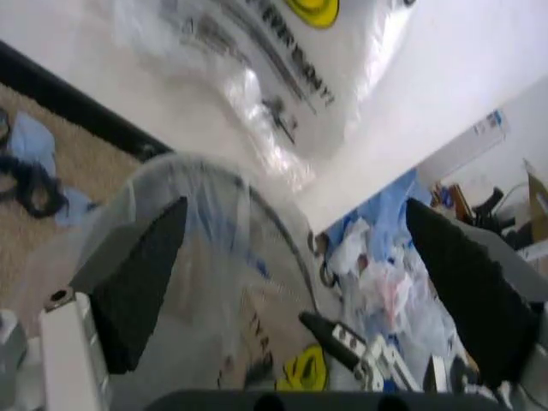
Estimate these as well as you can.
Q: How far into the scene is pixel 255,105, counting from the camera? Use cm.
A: Approx. 43.2 centimetres.
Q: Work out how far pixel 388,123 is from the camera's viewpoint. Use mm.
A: Approx. 575 millimetres.
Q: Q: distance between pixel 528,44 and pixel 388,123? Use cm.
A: Approx. 25.1 centimetres.
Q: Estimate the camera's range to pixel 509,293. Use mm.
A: Approx. 76 millimetres.
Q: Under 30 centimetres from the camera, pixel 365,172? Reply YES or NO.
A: NO.
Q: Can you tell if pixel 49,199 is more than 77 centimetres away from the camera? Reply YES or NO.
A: NO.
